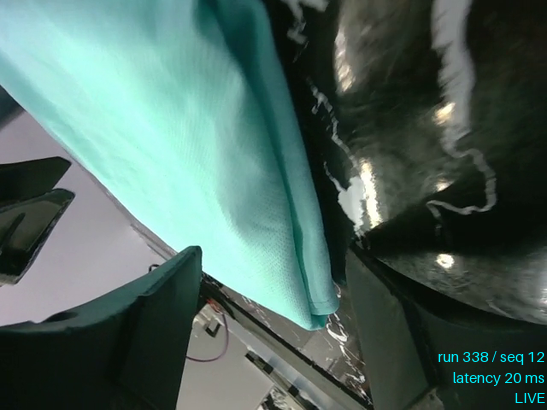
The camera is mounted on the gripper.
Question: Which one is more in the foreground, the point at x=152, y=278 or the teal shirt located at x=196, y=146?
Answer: point at x=152, y=278

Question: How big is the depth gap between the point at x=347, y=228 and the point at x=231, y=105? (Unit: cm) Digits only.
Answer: 3.4

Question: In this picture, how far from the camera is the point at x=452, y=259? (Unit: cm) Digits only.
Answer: 10.8

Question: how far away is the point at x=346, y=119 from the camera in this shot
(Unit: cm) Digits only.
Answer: 9.7

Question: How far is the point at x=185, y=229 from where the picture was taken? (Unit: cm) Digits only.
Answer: 22.5

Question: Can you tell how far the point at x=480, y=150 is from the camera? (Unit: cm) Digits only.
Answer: 7.6

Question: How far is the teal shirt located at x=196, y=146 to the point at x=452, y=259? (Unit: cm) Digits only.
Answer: 10.3

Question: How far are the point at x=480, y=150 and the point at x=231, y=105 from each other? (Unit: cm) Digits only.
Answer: 7.0

